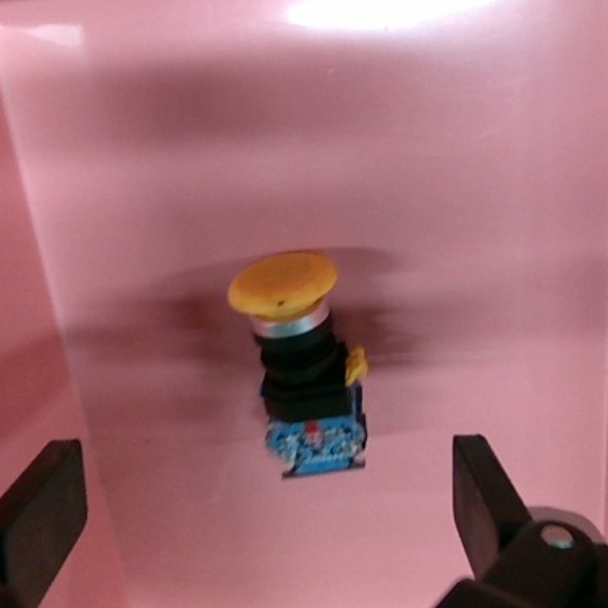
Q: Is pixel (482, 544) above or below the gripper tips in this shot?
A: Below
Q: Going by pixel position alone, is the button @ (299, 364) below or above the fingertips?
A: Above
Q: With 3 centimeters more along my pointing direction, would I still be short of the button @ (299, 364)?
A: Yes
